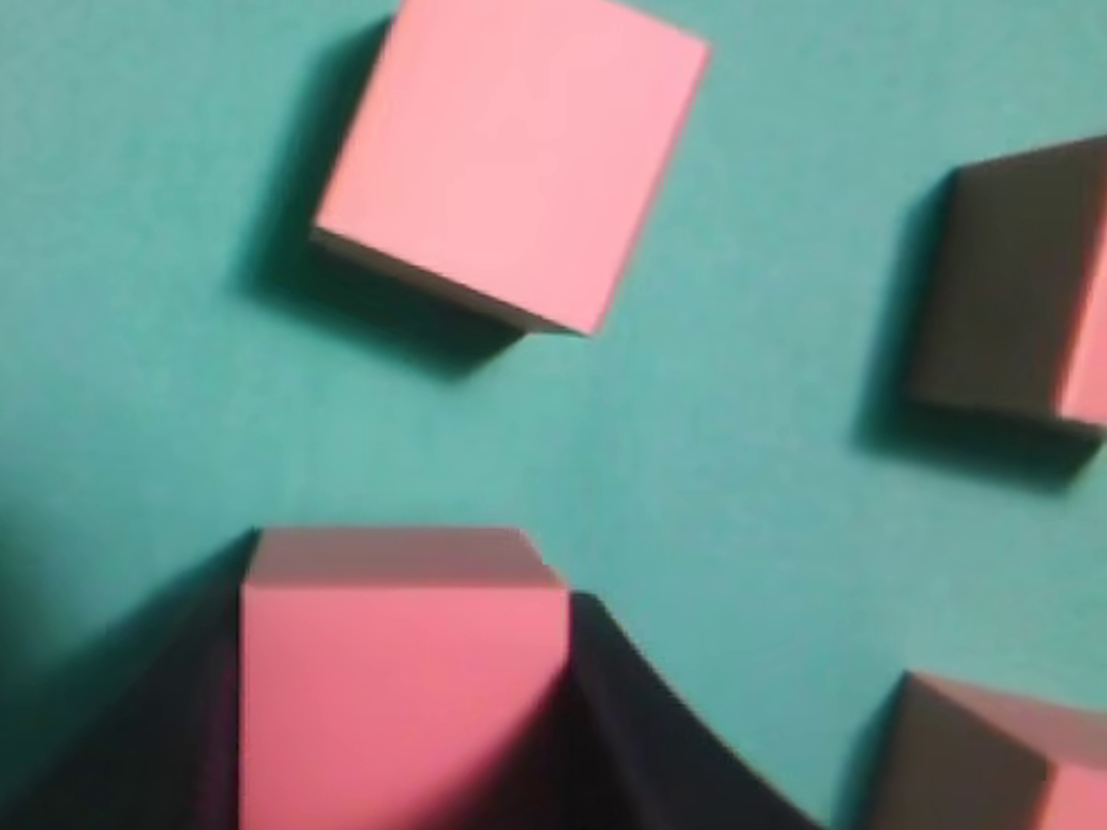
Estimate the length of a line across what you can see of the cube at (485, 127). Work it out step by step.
Actual size ≈ 3.0 cm
Edge pixels: (373, 81), (653, 197)
Apparent size = √((653 − 373)² + (197 − 81)²) = 303 px
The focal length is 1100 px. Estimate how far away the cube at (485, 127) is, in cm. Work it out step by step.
Distance from the camera = focal length × actual size ÷ apparent size = 1100 × 3.0 ÷ 303 = 10.9 cm
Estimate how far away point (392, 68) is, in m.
0.108
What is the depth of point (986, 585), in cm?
14.6
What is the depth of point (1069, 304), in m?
0.119
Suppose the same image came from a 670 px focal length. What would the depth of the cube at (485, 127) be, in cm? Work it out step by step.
Distance from the camera = focal length × actual size ÷ apparent size = 670 × 3.0 ÷ 303 = 6.6 cm
